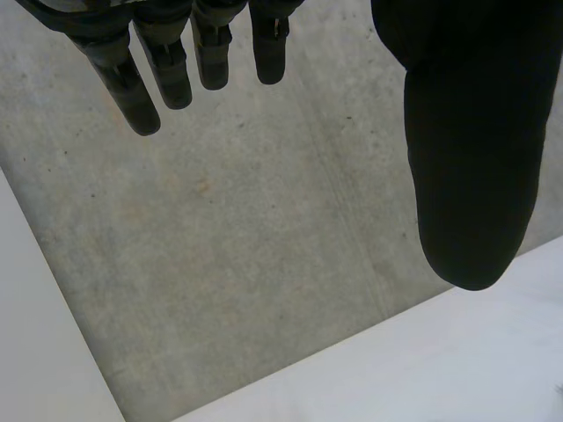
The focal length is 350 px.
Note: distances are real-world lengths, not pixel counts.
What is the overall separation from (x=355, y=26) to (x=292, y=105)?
210 mm

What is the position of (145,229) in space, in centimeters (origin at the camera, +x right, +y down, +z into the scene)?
(-26.4, 3.1, 66.5)

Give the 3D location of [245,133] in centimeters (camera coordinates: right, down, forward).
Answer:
(-7.2, -15.9, 68.0)

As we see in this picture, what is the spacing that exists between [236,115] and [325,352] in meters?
0.512

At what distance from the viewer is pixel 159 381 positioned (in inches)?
27.01

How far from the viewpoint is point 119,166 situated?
651 mm

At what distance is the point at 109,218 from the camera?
0.654 meters

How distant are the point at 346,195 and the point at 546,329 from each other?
39.9 centimetres

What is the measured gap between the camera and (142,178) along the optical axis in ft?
2.159

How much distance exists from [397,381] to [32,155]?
2.467 ft

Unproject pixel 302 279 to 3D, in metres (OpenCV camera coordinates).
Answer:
(0.041, 0.134, 0.712)

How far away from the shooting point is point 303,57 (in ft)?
2.253

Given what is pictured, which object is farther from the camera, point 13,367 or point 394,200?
point 394,200

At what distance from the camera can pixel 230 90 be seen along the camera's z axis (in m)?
0.671

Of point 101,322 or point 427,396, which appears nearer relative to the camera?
point 427,396

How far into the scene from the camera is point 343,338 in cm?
72.8

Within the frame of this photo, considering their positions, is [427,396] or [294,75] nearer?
[427,396]

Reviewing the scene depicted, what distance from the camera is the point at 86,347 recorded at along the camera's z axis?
64.4cm

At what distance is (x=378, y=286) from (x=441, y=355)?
7.65 inches

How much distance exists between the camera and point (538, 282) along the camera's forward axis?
65.9 centimetres

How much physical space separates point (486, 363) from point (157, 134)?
679 mm
